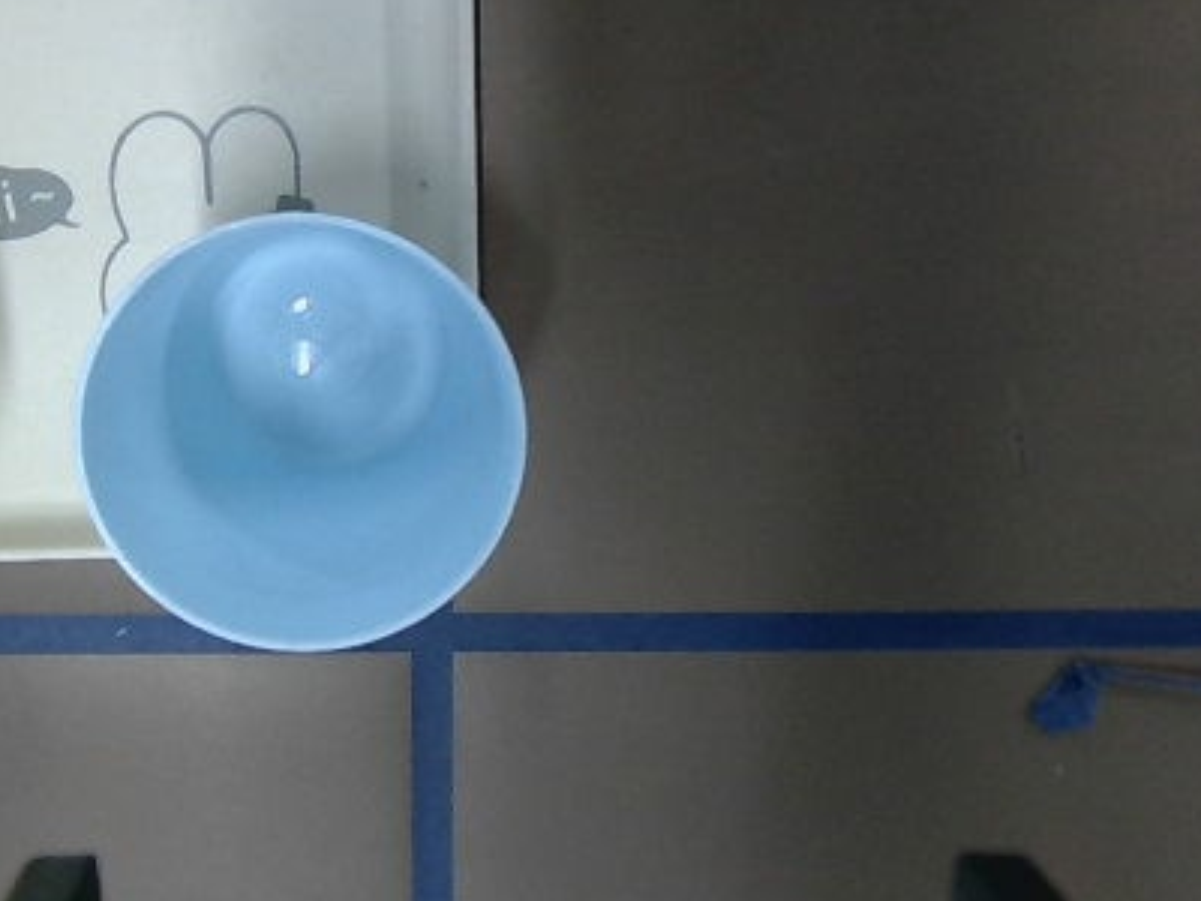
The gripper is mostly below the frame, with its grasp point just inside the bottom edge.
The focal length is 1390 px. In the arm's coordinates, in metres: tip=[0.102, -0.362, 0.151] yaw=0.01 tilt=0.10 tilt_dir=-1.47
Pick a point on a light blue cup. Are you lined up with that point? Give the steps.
Light blue cup: at (307, 436)
Going straight down, the gripper lands at: (479, 496)
Error right in the picture ≈ -0.037 m
Error up in the picture ≈ 0.018 m
Picture right, in the arm's axes = (cos(yaw), sin(yaw)) = (cos(0.01), sin(0.01)) = (1.000, 0.010)
Picture up, in the arm's axes = (-sin(yaw), cos(yaw)) = (-0.010, 1.000)
Move = error right × picture right + error up × picture up = -0.037 × (1.000, 0.010) + 0.018 × (-0.010, 1.000) = (-0.037, 0.018) m
Goal = tip + move = (0.102, -0.362) + (-0.037, 0.018) = (0.065, -0.344) m
Distance to move = √((-0.037)² + 0.018²) = 0.041 m
Lined up (within 0.02 m)? 0.041 ≥ 0.02, so no
